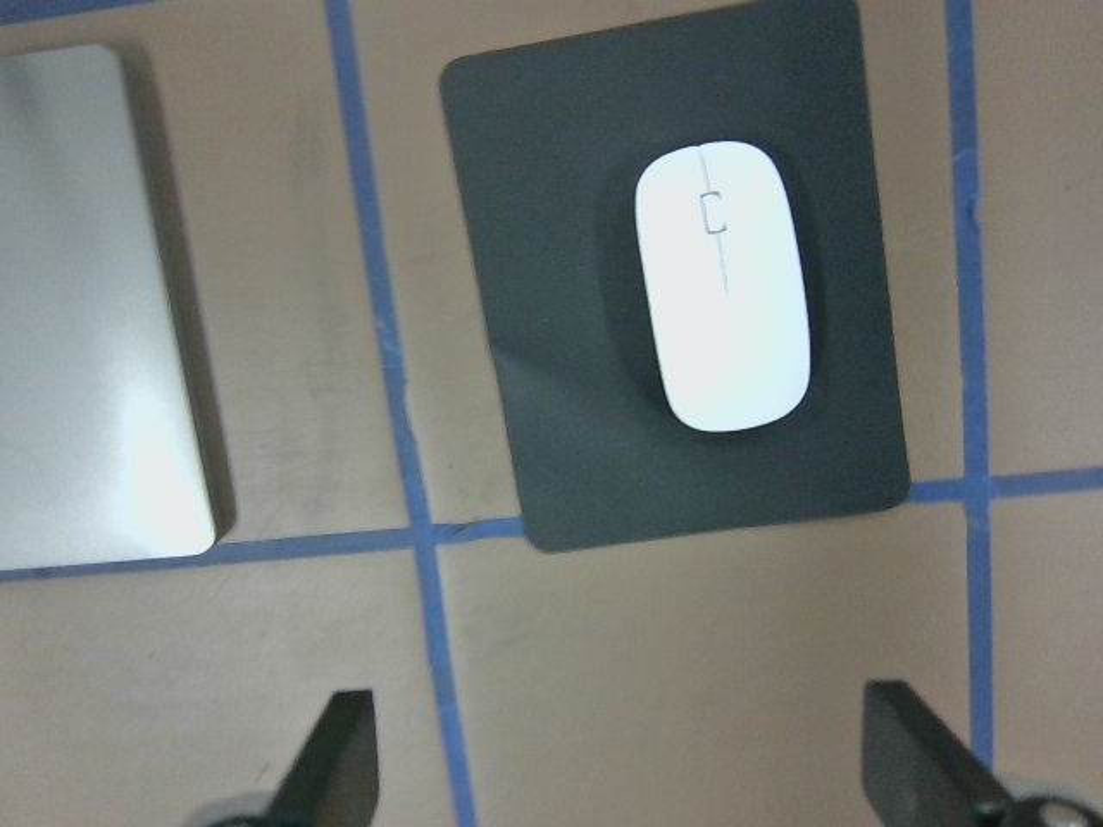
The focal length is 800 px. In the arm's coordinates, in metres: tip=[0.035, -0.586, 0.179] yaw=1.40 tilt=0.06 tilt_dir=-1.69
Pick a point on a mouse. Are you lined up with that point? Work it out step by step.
Mouse: pixel (726, 286)
Going straight down, the gripper lands at: (613, 506)
Gap right in the image ≈ 0.043 m
Gap up in the image ≈ 0.089 m
Image right, in the arm's axes = (cos(yaw), sin(yaw)) = (cos(1.40), sin(1.40)) = (0.170, 0.985)
Image up, in the arm's axes = (-sin(yaw), cos(yaw)) = (-0.985, 0.170)
Move = gap right · image right + gap up · image up = 0.043 · (0.170, 0.985) + 0.089 · (-0.985, 0.170) = (-0.080, 0.057) m
Target = tip + move = (0.035, -0.586) + (-0.080, 0.057) = (-0.045, -0.529) m
Length of the move = √((-0.080)² + 0.057²) = 0.098 m
Lined up (within 0.02 m)? 0.098 ≥ 0.02, so no
